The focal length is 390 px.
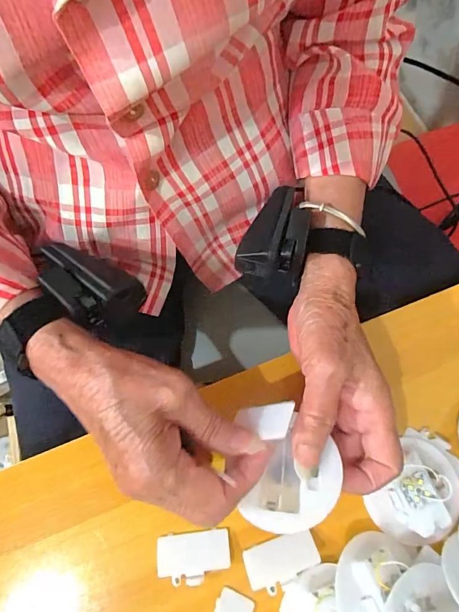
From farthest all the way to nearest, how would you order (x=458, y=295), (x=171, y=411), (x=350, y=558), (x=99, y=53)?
1. (x=458, y=295)
2. (x=350, y=558)
3. (x=171, y=411)
4. (x=99, y=53)

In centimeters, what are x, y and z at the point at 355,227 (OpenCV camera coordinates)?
(8.6, -5.3, 26.1)

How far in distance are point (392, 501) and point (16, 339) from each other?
0.26 metres

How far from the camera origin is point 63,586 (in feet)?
0.86

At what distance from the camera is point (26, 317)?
226 millimetres

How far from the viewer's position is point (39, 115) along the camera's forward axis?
0.732 feet

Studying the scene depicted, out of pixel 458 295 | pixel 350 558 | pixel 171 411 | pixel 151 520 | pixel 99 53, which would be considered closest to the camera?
pixel 99 53

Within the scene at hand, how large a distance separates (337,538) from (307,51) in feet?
1.12

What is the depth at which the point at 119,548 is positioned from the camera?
0.27m

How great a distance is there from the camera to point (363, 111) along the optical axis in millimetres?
264

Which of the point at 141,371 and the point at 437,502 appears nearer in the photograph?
the point at 141,371

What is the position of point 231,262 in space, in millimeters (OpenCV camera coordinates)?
(2, -42, 366)

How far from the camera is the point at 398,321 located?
31.3 centimetres

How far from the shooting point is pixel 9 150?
26.1 cm

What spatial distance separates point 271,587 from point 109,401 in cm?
16.1

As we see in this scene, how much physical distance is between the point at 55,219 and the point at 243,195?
14.1cm

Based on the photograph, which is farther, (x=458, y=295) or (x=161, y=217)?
(x=458, y=295)

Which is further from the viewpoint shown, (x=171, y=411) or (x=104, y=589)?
(x=104, y=589)

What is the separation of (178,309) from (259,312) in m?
0.09

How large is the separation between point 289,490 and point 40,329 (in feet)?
0.56

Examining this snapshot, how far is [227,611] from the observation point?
251mm

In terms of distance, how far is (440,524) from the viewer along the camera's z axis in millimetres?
251

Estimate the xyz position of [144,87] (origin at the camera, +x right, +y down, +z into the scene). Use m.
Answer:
(-0.039, -0.100, 0.177)
